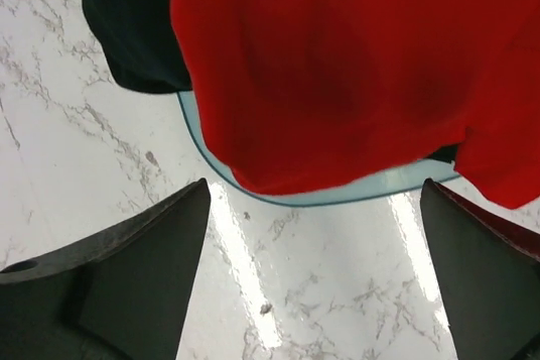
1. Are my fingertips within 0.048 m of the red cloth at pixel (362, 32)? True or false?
false
